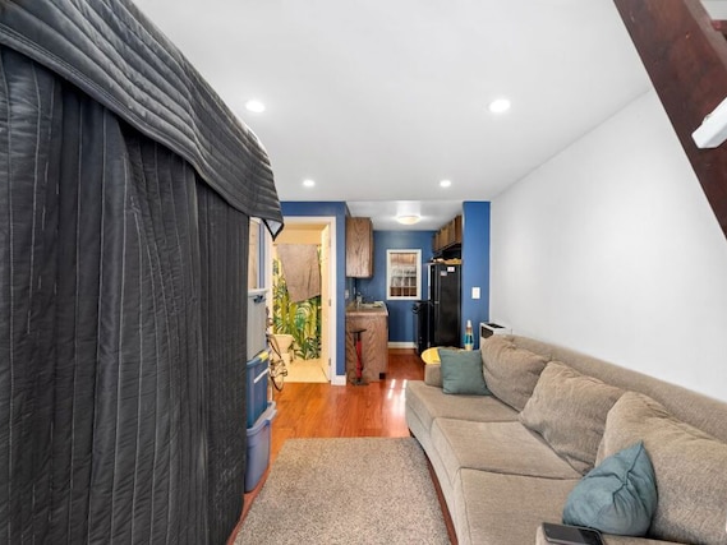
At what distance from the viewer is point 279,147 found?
2503 mm

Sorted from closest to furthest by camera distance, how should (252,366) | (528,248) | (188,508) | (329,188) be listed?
(188,508)
(252,366)
(528,248)
(329,188)

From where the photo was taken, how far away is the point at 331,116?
200 centimetres

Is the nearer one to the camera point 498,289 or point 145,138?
point 145,138

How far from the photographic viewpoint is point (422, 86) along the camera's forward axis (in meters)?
1.64

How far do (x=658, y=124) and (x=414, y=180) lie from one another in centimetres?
195

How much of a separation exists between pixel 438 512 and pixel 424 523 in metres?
0.13

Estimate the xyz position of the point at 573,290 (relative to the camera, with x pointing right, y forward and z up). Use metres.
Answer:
(1.52, 2.19, -0.13)

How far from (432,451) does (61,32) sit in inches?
91.9

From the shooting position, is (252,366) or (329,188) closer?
(252,366)

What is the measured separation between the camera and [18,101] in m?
0.54

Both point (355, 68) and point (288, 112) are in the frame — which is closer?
point (355, 68)

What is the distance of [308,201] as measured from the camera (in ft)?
13.6

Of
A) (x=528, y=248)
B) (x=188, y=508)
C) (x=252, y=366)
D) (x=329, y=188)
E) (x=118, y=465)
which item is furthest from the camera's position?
(x=329, y=188)

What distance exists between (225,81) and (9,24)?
134cm

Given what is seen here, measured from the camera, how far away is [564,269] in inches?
90.4

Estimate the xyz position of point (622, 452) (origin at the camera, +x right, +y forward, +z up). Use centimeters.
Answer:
(95, 110, -66)

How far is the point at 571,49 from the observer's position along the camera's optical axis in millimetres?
1337

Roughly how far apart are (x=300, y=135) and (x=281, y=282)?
132 inches

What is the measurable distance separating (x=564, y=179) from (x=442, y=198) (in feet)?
5.36

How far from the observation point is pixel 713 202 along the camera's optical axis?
0.62 m

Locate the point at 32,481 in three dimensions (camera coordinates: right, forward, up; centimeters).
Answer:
(-58, 59, -37)

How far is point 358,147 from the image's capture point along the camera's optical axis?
2455 millimetres
